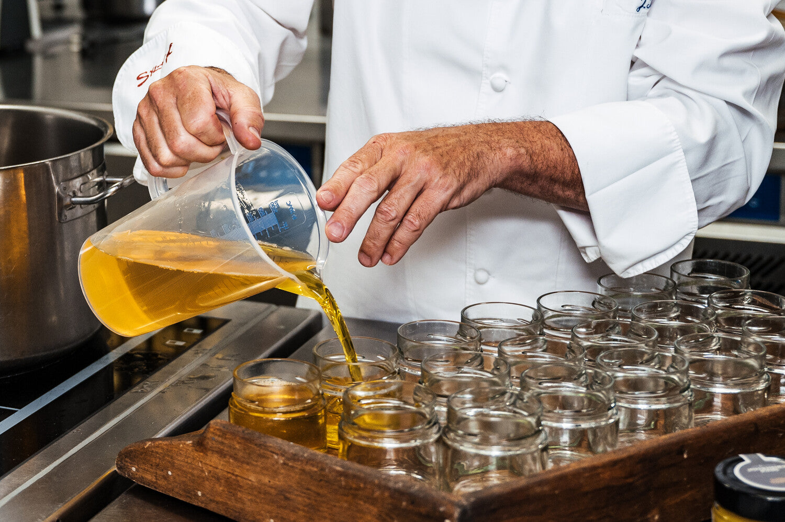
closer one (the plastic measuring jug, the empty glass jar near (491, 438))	the empty glass jar
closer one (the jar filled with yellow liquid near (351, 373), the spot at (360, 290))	the jar filled with yellow liquid near (351, 373)
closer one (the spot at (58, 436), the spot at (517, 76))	the spot at (58, 436)
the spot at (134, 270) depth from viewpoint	99.0 cm
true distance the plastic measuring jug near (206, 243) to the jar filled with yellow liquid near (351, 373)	15.6 cm
